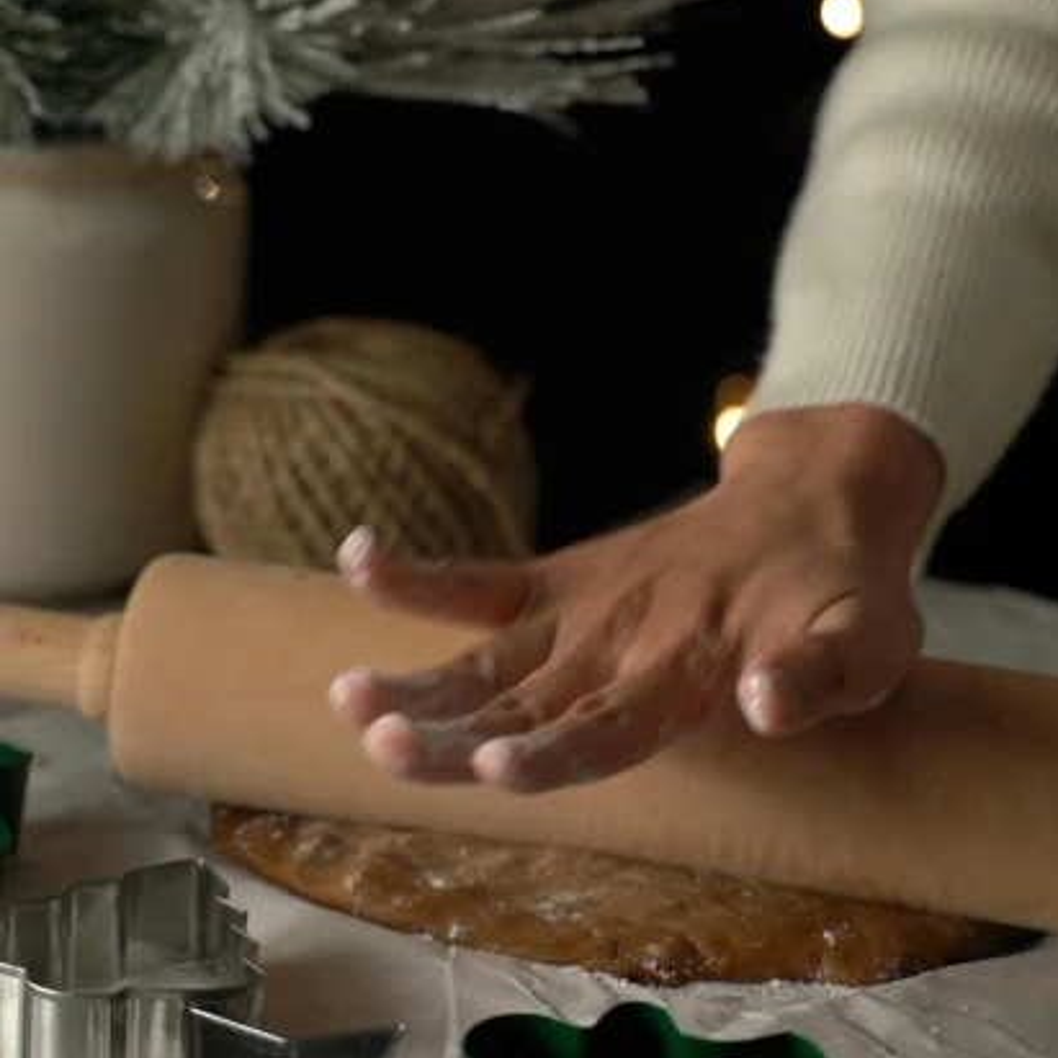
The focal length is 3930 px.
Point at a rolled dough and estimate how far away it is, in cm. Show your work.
Location: (593, 907)
Edges: (214, 837), (1018, 946)
Span in the image = √((1018 − 214)² + (946 − 837)²) = 811 px
True span ≈ 19.7 cm
Depth = focal length × true span ÷ span in the image = 3930 × 19.7 ÷ 811 = 95.5 cm
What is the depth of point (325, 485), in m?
1.178
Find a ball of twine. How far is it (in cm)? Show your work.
Location: (364, 449)
Edges: (196, 444), (531, 451)
Span in the image = √((531 − 196)² + (451 − 444)²) = 335 px
True span ≈ 10.1 cm
Depth = focal length × true span ÷ span in the image = 3930 × 10.1 ÷ 335 = 118.5 cm
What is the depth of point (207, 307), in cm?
120.7
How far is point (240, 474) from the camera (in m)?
1.185
